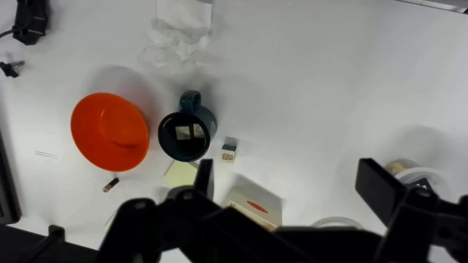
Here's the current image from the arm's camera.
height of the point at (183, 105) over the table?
around 7.3 cm
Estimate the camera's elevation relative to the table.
around 55.7 cm
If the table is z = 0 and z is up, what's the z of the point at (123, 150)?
around 2.0 cm
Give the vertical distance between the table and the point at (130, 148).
around 1.8 cm
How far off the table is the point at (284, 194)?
around 0.0 cm
